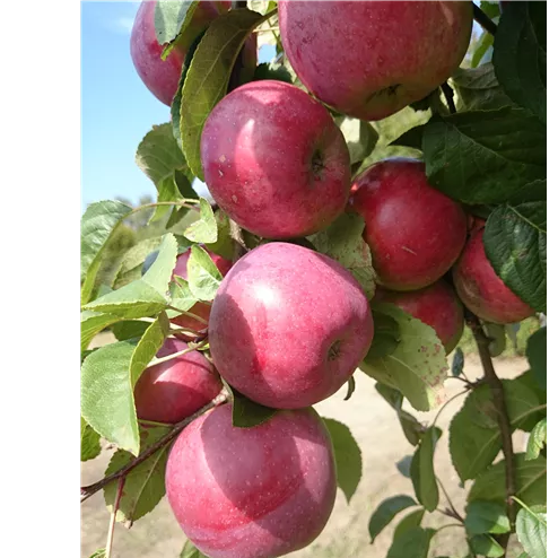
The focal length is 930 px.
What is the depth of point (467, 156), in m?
0.415
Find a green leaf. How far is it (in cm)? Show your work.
Pixel: (210, 78)
Edges: (185, 160), (236, 8)
Size in the image = √((236 − 185)² + (160 − 8)²) = 160 px
Actual size ≈ 7.1 cm
Distance from the camera = focal length × actual size ÷ size in the image = 930 × 7.1 ÷ 160 = 41.3 cm
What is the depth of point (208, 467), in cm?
39.9
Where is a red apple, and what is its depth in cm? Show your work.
Pixel: (252, 484)
Edges: (168, 502), (333, 467)
Size in the image = √((333 − 168)² + (502 − 467)²) = 169 px
Actual size ≈ 7.3 cm
Distance from the camera = focal length × actual size ÷ size in the image = 930 × 7.3 ÷ 169 = 40.2 cm
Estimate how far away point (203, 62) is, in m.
0.407
